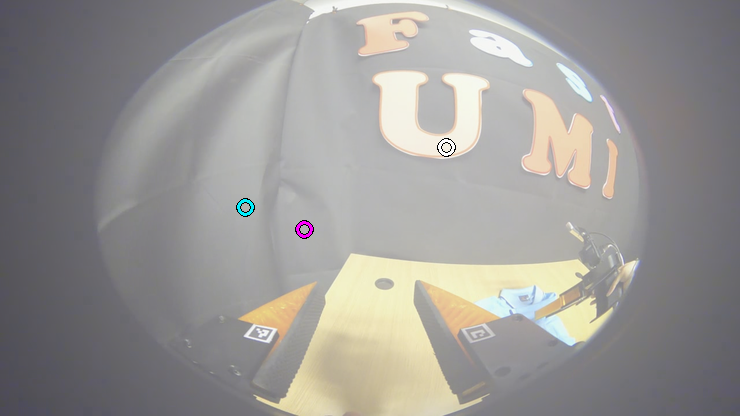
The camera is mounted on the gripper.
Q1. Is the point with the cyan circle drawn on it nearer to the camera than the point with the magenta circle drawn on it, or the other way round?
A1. point with the cyan circle drawn on it

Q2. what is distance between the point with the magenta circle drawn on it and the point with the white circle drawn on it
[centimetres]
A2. 50.1

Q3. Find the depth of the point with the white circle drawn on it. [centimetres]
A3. 44.8

